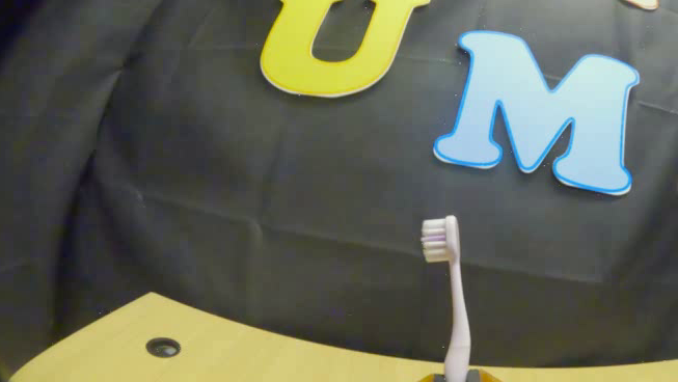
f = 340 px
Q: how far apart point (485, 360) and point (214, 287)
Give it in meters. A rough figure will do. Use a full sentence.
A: Measured in 3D, the distance from point (485, 360) to point (214, 287) is 0.54 meters.
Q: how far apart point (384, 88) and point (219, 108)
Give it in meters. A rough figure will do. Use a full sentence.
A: Measured in 3D, the distance from point (384, 88) to point (219, 108) is 0.32 meters.
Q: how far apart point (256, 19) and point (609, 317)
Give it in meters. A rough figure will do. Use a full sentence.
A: Measured in 3D, the distance from point (256, 19) to point (609, 317) is 0.99 meters.
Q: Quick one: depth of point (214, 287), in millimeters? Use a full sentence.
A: The z-distance from the camera to point (214, 287) is 605 millimeters.
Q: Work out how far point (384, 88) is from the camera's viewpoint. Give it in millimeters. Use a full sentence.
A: The distance from the camera to point (384, 88) is 540 millimeters.
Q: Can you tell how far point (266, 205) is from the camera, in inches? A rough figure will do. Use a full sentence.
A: In this image, the depth of point (266, 205) is roughly 23 inches.
